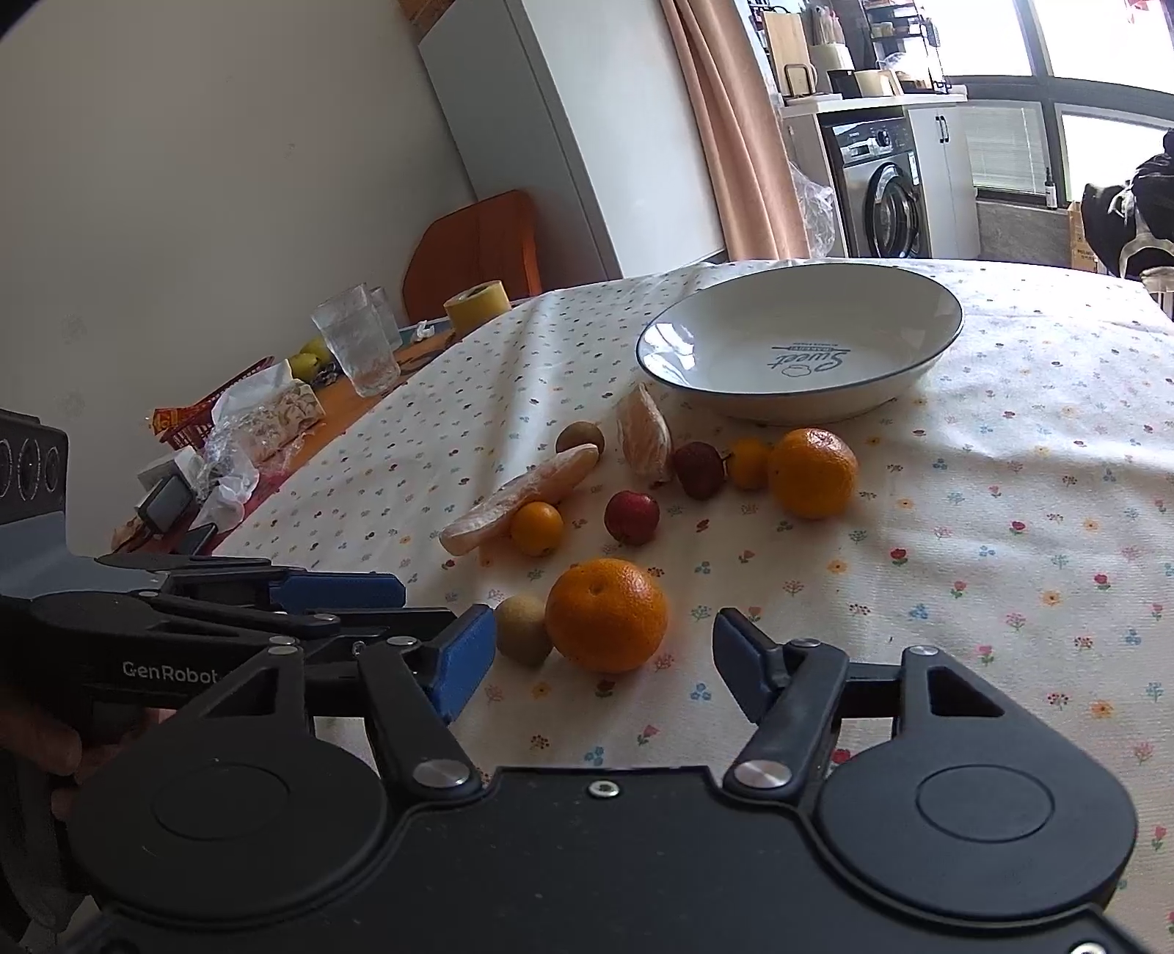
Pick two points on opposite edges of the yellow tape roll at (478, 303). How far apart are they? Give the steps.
Real size ≈ 7.8 cm
Edge pixels: (450, 321), (505, 291)
Size in pixels = √((505 − 450)² + (321 − 291)²) = 63 px
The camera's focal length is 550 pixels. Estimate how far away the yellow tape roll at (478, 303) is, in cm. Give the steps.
Distance from the camera = focal length × real size / size in pixels = 550 × 7.8 / 63 = 68.1 cm
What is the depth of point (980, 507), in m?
0.193
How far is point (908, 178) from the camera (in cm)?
155.1
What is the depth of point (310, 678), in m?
0.080
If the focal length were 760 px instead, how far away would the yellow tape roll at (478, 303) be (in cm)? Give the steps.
Distance from the camera = focal length × real size / size in pixels = 760 × 7.8 / 63 = 94.1 cm
